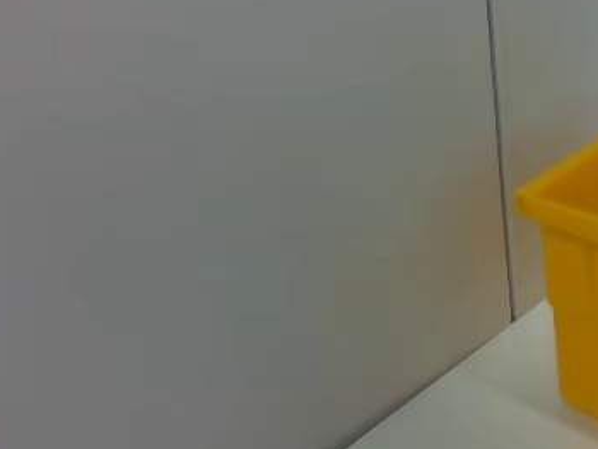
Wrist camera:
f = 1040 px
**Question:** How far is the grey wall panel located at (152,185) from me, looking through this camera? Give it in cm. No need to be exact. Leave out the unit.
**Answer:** 37

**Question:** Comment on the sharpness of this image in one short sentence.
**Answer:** The image is soft and slightly blurry, with little fine detail.

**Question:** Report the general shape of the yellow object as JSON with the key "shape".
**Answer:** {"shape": "open-topped bin with a protruding rim"}

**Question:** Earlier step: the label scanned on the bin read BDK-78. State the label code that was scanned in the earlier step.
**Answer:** BDK-78

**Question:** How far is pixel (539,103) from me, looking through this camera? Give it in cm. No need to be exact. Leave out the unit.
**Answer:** 51

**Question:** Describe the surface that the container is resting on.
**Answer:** A smooth white surface

